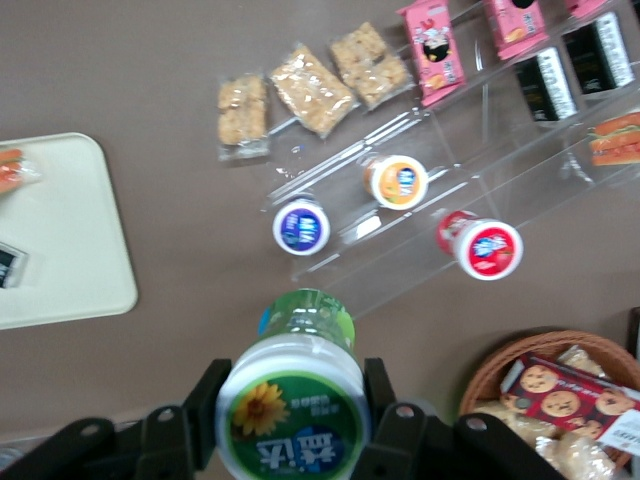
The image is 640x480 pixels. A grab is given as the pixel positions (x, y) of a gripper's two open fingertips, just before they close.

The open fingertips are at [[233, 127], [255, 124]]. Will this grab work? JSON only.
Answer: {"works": false, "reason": "too_narrow"}

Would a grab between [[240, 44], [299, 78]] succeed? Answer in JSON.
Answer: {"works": false, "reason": "misses"}

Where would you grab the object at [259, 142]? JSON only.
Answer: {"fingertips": [[213, 116], [276, 116]]}

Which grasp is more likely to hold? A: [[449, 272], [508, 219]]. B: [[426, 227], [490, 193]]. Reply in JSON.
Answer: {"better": "A", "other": "slips"}

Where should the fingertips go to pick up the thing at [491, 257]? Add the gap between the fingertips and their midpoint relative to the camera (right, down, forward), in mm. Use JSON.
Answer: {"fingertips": [[455, 277], [497, 208]], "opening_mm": 76, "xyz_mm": [146, 3, 369]}

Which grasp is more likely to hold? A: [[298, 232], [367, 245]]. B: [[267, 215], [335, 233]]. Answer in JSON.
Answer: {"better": "B", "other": "finger_hits_object"}

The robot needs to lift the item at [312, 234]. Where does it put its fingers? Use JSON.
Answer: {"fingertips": [[267, 217], [337, 230]]}

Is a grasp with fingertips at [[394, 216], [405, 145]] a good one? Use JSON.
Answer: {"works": true}

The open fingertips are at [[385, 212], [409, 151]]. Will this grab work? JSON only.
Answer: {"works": true}

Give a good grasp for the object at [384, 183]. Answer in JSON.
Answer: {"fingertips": [[382, 213], [404, 147]]}

